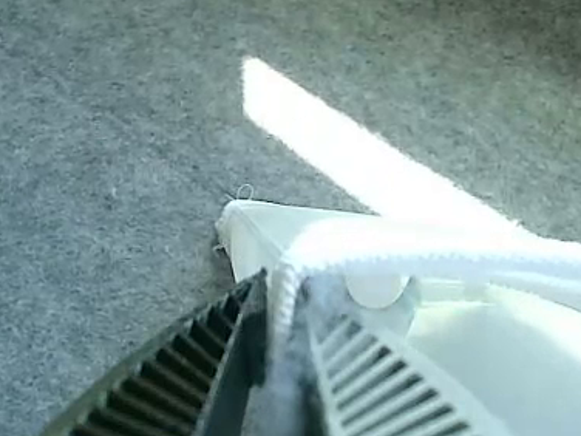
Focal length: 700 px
(1) Is pixel (546, 113) out past 26 centimeters from the camera?
Solution: yes
(2) Please tell me whether pixel (499, 79) or pixel (67, 197) is farther from the camera.
Solution: Pixel (499, 79), I'd say.
(3) I'd like the distance from the camera to pixel (44, 187). Give it in cm.
Solution: It's roughly 31.0 centimeters from the lens.
